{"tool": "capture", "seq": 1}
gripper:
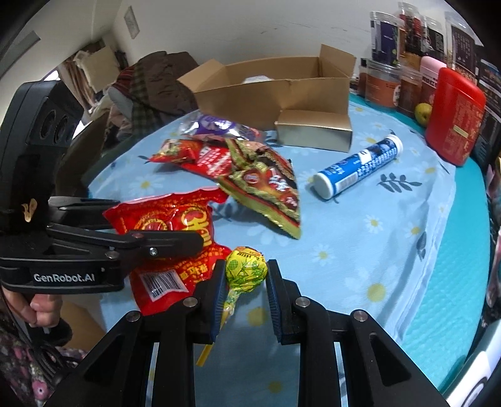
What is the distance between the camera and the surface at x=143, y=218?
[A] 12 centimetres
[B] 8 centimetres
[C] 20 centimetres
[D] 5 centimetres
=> [A] 12 centimetres
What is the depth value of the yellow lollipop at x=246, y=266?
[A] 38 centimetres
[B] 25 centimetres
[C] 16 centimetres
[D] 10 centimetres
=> [D] 10 centimetres
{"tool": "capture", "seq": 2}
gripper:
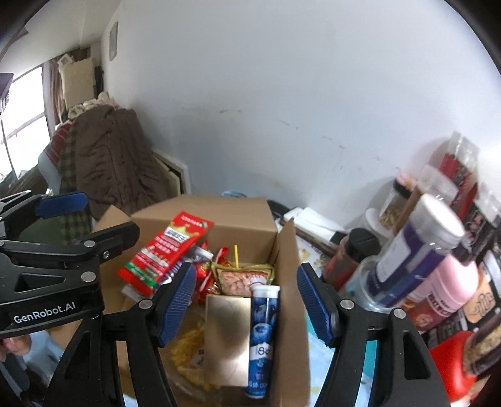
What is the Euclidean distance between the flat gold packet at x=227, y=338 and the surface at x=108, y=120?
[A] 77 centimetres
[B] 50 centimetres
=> [A] 77 centimetres
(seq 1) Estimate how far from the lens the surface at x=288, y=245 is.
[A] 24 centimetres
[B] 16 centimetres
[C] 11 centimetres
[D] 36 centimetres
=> [B] 16 centimetres
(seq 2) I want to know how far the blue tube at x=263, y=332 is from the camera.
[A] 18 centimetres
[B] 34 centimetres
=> [A] 18 centimetres
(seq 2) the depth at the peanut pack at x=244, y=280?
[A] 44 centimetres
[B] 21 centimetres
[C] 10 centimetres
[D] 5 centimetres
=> [B] 21 centimetres
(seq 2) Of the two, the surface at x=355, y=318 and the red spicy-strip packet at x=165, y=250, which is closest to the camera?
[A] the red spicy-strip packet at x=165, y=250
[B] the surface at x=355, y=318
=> [B] the surface at x=355, y=318
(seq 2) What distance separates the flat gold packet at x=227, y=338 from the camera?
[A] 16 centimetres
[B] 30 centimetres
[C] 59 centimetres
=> [A] 16 centimetres
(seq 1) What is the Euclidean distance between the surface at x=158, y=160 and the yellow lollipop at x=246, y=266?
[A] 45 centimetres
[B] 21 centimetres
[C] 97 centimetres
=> [B] 21 centimetres
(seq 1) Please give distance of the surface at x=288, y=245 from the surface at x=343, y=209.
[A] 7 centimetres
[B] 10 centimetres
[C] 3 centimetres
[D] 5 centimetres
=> [A] 7 centimetres
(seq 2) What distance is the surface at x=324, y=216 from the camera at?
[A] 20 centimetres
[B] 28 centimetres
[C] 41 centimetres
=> [C] 41 centimetres
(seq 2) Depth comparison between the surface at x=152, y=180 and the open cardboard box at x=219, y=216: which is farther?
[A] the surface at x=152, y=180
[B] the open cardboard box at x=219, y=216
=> [A] the surface at x=152, y=180
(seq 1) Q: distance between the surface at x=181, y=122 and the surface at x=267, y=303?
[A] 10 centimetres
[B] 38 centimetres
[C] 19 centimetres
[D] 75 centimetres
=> [B] 38 centimetres
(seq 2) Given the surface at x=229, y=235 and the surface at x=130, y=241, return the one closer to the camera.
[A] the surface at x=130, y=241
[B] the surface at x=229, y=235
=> [A] the surface at x=130, y=241
